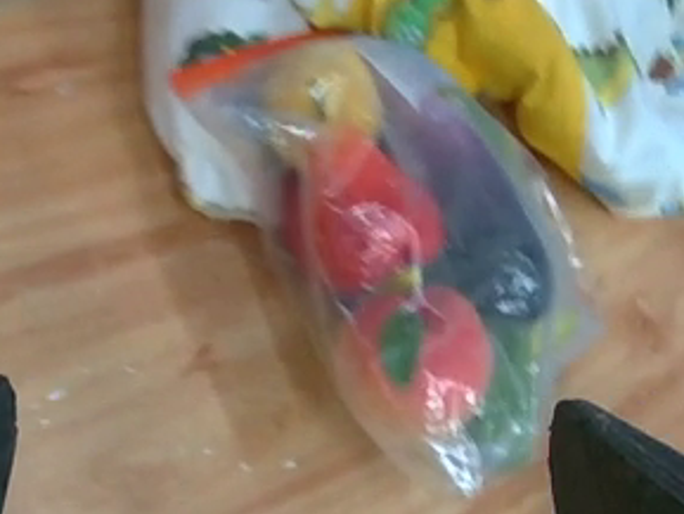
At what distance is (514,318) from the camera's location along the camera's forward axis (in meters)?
0.43

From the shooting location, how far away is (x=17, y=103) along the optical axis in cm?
43.6

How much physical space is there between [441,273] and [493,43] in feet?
0.68

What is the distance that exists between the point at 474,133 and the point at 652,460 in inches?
14.18

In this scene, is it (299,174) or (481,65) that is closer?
(299,174)

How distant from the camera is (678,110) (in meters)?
0.63

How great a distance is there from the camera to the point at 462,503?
1.722ft

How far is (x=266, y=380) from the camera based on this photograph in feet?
1.55

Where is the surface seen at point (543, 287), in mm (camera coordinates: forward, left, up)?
(447, -95, -15)

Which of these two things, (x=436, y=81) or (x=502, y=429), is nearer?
(x=502, y=429)

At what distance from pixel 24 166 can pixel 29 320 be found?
7.4cm

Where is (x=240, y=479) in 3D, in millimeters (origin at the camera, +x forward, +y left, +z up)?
(447, 50, -109)

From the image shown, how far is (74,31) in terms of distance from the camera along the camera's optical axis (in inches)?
18.31

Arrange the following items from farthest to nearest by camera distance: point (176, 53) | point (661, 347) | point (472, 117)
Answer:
point (661, 347) → point (472, 117) → point (176, 53)

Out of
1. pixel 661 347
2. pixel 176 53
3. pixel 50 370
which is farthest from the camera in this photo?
pixel 661 347

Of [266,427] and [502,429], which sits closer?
[502,429]

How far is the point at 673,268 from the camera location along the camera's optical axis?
70.8 centimetres

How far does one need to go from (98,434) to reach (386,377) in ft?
0.44

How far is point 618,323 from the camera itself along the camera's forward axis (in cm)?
65.2

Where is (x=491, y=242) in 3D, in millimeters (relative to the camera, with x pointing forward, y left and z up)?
(431, -68, 6)

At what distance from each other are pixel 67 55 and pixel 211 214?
10.7cm

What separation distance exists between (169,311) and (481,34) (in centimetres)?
25.6

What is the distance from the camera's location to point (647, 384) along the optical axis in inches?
25.68
